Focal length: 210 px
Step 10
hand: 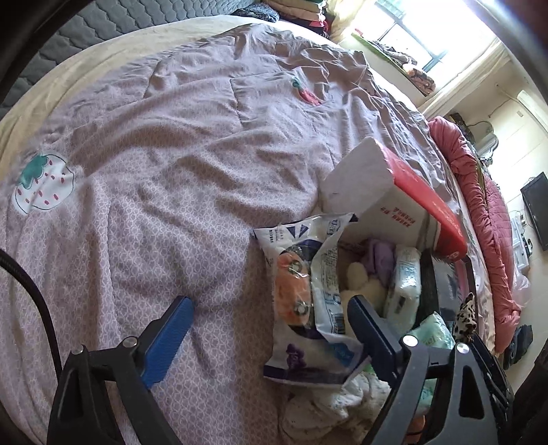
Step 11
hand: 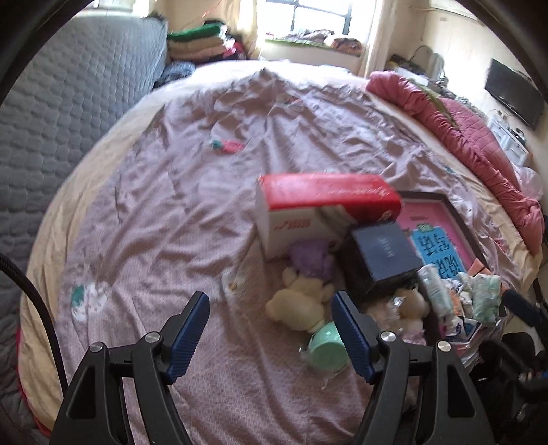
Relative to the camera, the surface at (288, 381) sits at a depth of 17.1 cm.
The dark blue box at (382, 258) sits 20.2 cm from the camera.
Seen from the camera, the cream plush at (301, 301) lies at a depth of 19.7 cm.
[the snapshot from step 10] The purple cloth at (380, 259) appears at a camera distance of 15.3 cm.
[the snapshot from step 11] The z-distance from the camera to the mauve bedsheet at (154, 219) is 26.8 cm.
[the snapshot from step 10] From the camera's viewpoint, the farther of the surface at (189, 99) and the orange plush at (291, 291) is the surface at (189, 99).
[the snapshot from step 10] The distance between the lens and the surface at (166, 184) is 12.9 cm.
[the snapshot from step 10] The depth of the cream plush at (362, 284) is 14.8 cm.
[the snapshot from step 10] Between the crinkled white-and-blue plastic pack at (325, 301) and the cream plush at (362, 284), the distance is 5.6 cm.
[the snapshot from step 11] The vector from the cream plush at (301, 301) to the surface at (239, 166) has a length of 27.1 cm.
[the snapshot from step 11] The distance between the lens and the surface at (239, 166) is 36.6 cm.
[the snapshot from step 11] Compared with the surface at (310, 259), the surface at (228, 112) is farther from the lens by 22.9 cm.
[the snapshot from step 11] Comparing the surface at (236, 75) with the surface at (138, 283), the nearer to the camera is the surface at (138, 283).
